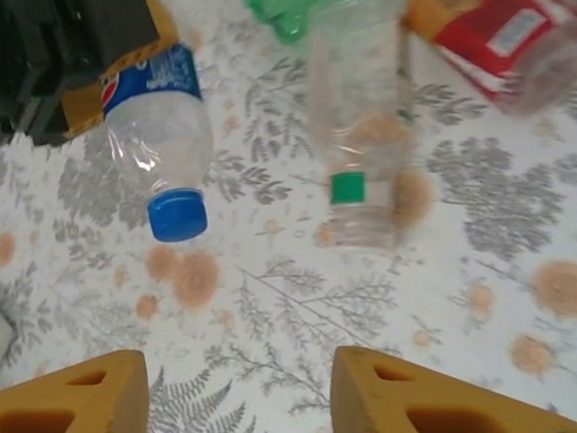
If one arm comes in from the left edge of the photo and another from the right, which arm is nearer to the cap at (177, 216), right or left?
Answer: Left.
Hit the blue label at (169, 71) from its left side, as seen in the image: would it move toward the picture's middle?
Answer: Yes.
Hit the cap at (177, 216) from its left side, as seen in the image: would it move toward the picture's middle?
Answer: Yes.
Which half of the photo could you skip when looking for the blue label at (169, 71), left or right?
Answer: Right.
Once the picture is rotated 180 degrees, which would have the larger top-origin y pixel value, the blue label at (169, 71) or the cap at (177, 216)?
Answer: The blue label.
